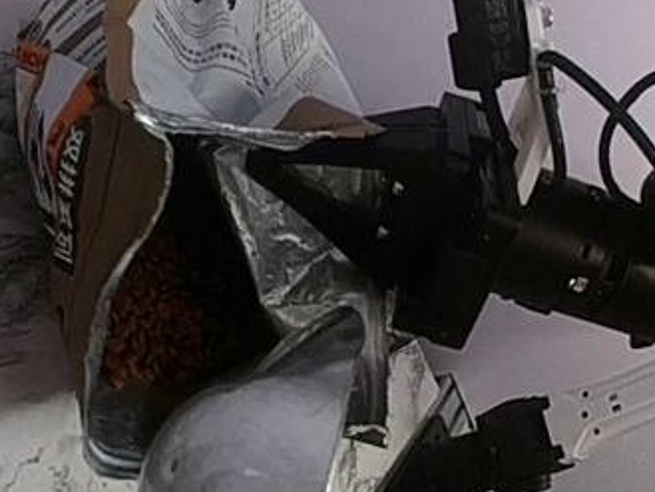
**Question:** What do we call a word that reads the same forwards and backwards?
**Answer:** A word that reads the same in both directions is called a palindrome.

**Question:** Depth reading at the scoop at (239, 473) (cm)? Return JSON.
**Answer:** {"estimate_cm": 11.1}

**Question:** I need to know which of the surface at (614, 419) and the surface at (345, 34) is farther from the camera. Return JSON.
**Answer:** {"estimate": "surface at (345, 34)"}

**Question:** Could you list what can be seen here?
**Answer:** I can see an open foil-lined bag with brown pellets inside, a rounded metal scoop, black robot gripper parts and some cables.

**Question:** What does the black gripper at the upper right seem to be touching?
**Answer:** The rim of the open bag

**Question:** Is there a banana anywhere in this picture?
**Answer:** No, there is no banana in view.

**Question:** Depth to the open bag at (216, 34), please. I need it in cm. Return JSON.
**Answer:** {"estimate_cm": 28.8}

